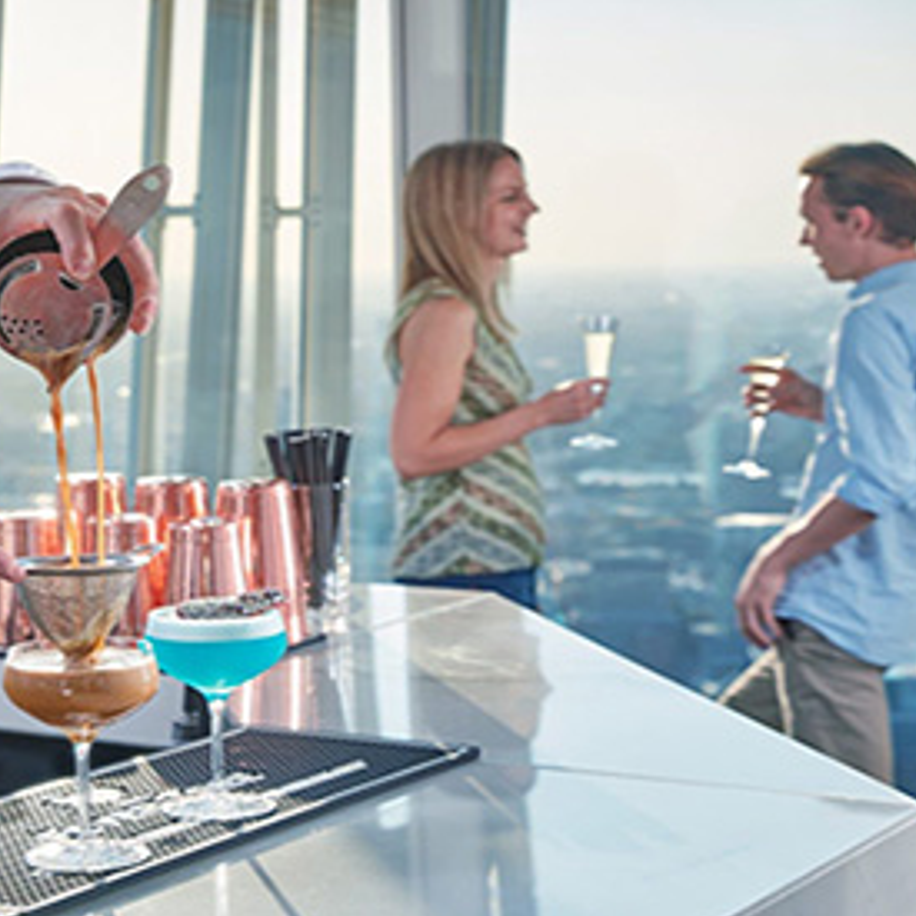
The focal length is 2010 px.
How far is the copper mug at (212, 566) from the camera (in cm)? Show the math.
Edge pixels: (207, 516), (207, 597)
True size ≈ 10.5 cm
Size in pixels = 597 - 516 = 81 px
Distance = focal length * true size / size in pixels = 2010 * 10.5 / 81 = 260.6 cm
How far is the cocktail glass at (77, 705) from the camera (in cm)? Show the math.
Edge pixels: (79, 558), (79, 874)
True size ≈ 27.0 cm
Size in pixels = 874 - 558 = 316 px
Distance = focal length * true size / size in pixels = 2010 * 27.0 / 316 = 171.7 cm
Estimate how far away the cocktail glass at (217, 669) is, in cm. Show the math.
Edge pixels: (212, 597), (235, 822)
True size ≈ 22.1 cm
Size in pixels = sqrt((235 - 212)^2 + (822 - 597)^2) = 226 px
Distance = focal length * true size / size in pixels = 2010 * 22.1 / 226 = 196.6 cm
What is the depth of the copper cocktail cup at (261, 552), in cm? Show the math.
Edge pixels: (272, 479), (293, 644)
True size ≈ 23.5 cm
Size in pixels = sqrt((293 - 272)^2 + (644 - 479)^2) = 166 px
Distance = focal length * true size / size in pixels = 2010 * 23.5 / 166 = 284.5 cm
